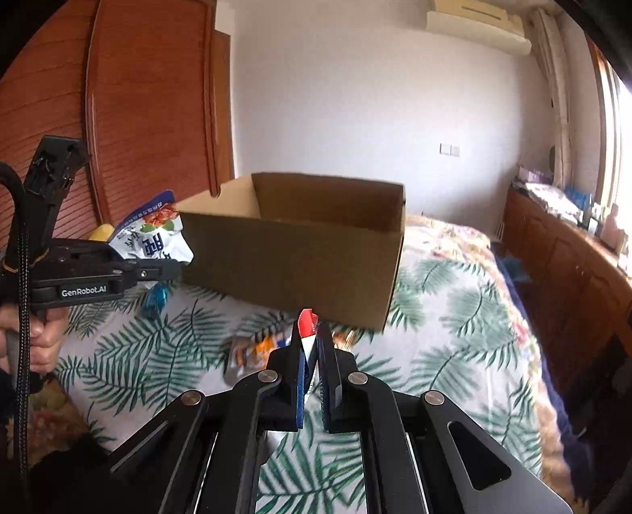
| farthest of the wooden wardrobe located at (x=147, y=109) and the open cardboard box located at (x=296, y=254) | wooden wardrobe |
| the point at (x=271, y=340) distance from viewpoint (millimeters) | 240 |
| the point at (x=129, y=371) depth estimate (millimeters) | 195 |
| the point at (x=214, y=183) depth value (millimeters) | 1268 |
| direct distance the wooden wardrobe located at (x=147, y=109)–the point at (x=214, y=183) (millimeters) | 599 |
